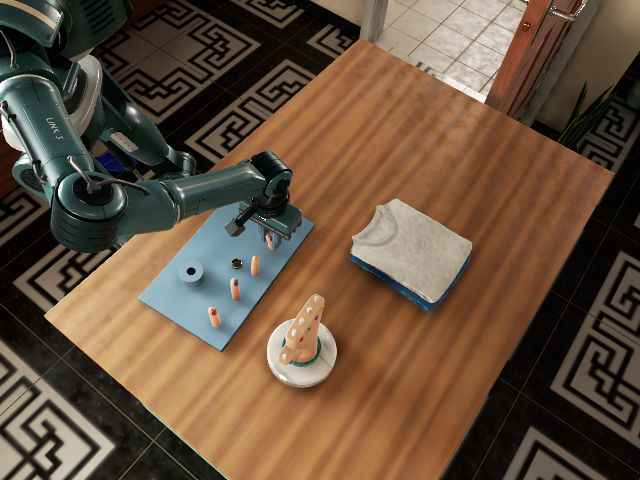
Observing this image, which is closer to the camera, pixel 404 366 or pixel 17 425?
pixel 404 366

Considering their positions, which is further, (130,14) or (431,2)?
(431,2)

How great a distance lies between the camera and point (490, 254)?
3.802ft

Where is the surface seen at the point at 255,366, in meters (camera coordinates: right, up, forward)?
(-0.120, -0.236, 0.997)

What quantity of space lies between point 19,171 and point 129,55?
5.332 ft

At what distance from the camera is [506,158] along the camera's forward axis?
130.5cm

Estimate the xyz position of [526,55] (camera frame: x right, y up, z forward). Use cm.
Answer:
(53.5, 47.8, 138.3)

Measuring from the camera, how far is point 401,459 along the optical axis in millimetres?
929

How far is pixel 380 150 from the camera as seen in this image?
1.292 metres

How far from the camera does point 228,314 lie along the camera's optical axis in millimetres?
1037

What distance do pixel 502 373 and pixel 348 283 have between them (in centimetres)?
102.0

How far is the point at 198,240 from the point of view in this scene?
111.8cm

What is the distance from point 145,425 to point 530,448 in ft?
4.062

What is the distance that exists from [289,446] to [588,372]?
4.529 feet

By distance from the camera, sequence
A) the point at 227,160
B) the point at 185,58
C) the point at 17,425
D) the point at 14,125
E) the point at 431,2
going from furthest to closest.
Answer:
the point at 431,2, the point at 185,58, the point at 17,425, the point at 227,160, the point at 14,125

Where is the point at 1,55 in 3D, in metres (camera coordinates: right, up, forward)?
(-0.451, 0.261, 0.755)

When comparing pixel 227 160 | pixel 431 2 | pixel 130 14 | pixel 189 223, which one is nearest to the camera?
pixel 130 14

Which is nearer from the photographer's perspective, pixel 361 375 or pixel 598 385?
pixel 361 375

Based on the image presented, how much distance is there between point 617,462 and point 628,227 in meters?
0.969

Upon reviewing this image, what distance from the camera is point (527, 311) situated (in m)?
1.093

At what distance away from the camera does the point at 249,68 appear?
2.561 meters

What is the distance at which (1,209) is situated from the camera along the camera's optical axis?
2065 millimetres

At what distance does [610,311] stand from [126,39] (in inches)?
97.06
